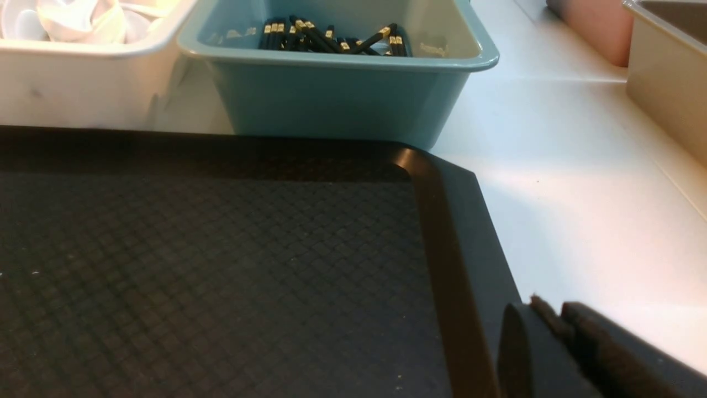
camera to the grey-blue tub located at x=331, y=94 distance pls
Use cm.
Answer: 36.7 centimeters
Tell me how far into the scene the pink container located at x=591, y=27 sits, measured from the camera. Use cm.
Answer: 62.6 centimeters
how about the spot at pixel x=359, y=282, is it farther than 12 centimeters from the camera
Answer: yes
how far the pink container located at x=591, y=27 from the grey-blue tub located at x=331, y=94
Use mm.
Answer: 425 millimeters
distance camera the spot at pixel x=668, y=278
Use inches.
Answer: 12.6 inches
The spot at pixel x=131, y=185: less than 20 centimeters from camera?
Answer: no
